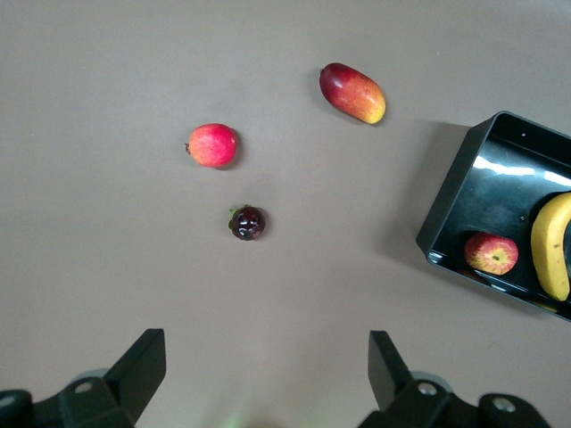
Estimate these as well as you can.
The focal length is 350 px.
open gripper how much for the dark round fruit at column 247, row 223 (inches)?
About 2.4 inches
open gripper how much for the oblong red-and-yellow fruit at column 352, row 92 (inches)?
About 2.5 inches
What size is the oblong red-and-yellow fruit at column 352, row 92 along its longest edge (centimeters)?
About 11.7 centimeters
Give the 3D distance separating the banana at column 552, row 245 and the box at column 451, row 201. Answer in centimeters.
About 19.5 centimeters
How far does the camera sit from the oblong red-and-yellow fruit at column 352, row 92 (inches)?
About 21.2 inches
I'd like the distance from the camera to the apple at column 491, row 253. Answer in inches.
About 21.4 inches
